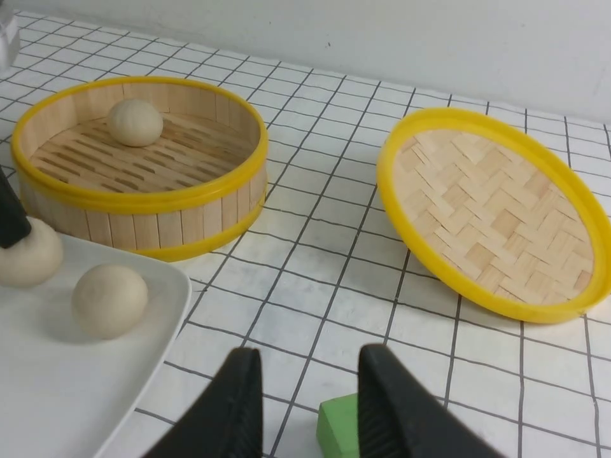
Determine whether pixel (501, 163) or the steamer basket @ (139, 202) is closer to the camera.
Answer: the steamer basket @ (139, 202)
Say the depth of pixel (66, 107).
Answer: 54.7cm
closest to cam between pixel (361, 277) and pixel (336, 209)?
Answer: pixel (361, 277)
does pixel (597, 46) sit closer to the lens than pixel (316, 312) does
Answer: no
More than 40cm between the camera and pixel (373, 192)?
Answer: yes
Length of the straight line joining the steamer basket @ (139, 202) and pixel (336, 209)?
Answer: 19.3cm
